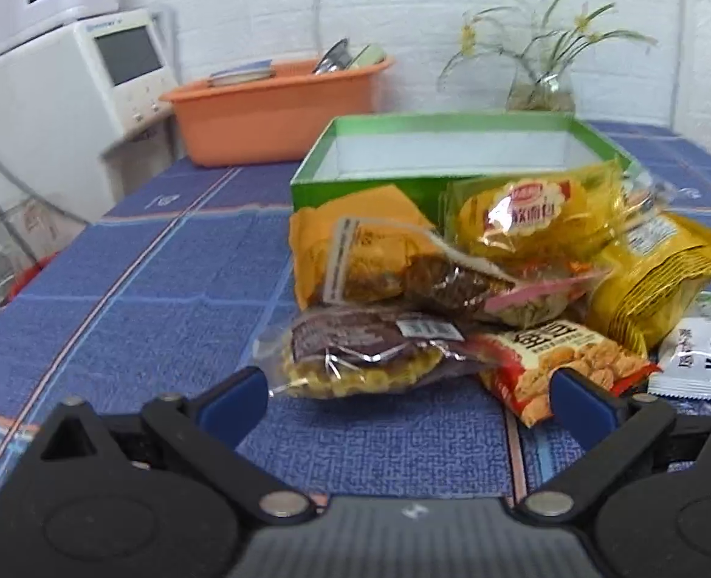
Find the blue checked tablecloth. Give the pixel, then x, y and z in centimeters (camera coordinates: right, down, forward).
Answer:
(132, 295), at (-19.2, 0.8, 35.5)

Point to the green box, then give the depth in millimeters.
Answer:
(454,125), 489 millimeters

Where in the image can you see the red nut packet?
(563,359)

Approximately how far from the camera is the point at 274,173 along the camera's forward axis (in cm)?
56.3

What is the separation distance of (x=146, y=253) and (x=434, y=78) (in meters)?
0.57

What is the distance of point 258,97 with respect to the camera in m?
0.52

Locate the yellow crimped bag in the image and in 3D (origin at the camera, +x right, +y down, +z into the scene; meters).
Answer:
(660, 277), at (0.162, -0.004, 0.203)

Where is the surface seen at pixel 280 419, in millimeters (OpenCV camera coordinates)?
(-41, 70, 235)

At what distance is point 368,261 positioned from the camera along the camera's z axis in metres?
0.23

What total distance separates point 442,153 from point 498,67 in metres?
0.32

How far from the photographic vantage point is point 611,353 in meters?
0.20

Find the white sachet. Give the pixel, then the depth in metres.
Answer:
(709, 356), 0.191 metres

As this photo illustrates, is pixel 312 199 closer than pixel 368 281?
No

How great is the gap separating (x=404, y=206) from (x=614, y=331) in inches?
5.66

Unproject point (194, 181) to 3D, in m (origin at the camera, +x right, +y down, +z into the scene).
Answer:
(-0.224, -0.142, 0.580)

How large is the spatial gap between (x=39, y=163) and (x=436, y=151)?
2.315ft

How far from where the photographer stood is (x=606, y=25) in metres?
0.60

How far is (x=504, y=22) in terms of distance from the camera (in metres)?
0.64

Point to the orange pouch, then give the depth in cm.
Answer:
(315, 240), 25.6 cm

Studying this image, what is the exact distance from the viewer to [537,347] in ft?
0.69

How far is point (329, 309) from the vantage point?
24.2cm

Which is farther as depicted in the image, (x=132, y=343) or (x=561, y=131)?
(x=561, y=131)

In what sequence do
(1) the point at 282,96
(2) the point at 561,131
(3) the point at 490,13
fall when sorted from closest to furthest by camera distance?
(2) the point at 561,131 < (1) the point at 282,96 < (3) the point at 490,13
